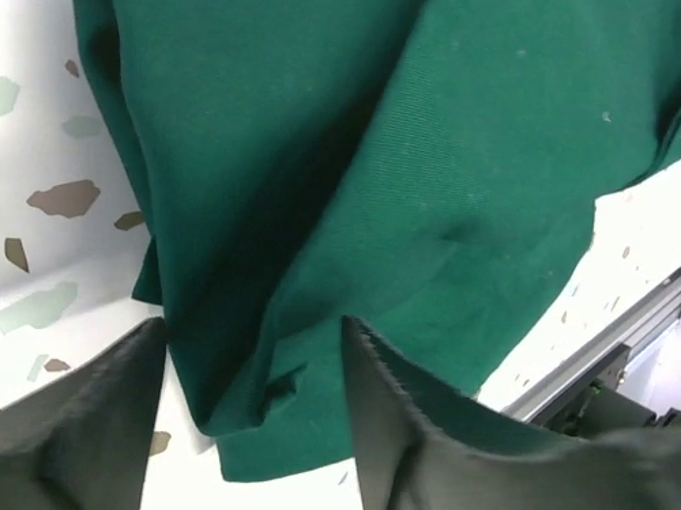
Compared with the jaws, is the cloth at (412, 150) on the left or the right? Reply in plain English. The cloth at (412, 150) lies to the gripper's right.
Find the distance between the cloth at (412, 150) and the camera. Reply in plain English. The camera depth at the cloth at (412, 150) is 14 cm.
